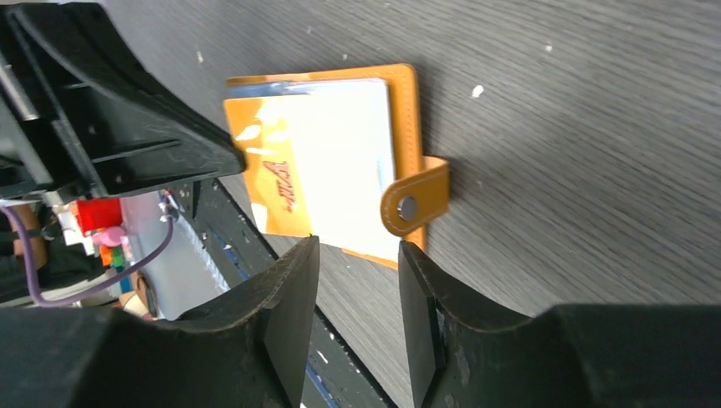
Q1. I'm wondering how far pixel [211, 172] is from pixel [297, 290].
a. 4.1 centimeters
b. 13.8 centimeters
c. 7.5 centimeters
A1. b

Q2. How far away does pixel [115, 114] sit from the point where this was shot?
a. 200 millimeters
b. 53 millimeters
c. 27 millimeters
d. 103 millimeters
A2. a

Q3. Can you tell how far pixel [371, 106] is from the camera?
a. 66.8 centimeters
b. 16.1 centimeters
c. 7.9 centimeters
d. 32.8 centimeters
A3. b

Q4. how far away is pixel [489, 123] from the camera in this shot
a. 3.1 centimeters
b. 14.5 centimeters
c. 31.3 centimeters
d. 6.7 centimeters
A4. b

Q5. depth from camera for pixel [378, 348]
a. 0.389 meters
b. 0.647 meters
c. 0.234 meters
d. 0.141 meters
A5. c

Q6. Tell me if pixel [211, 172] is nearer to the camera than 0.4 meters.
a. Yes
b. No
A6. a

